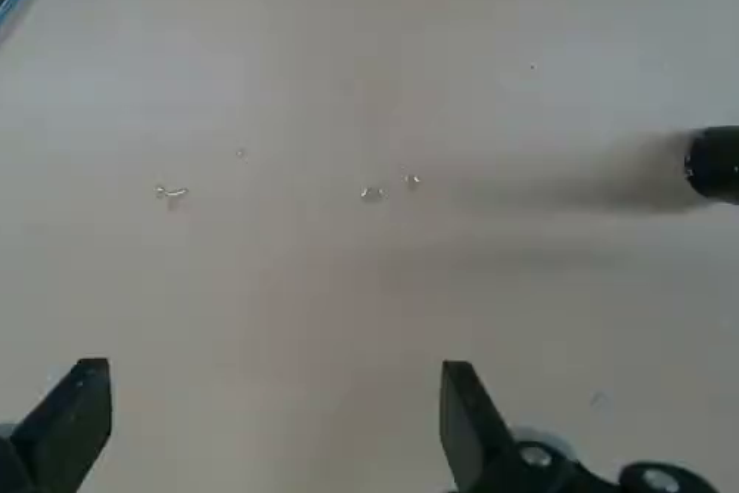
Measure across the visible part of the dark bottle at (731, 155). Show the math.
Physical size ≈ 8.1 cm
Edges: (731, 127), (731, 204)
Apparent size = 204 - 127 = 77 px
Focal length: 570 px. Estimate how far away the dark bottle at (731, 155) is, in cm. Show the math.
Distance = focal length · physical size / apparent size = 570 · 8.1 / 77 = 60.0 cm
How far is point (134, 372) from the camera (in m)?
0.674
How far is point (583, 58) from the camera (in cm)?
63.6
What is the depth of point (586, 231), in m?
0.658
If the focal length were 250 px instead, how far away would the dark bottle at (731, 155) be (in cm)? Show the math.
Distance = focal length · physical size / apparent size = 250 · 8.1 / 77 = 26.3 cm
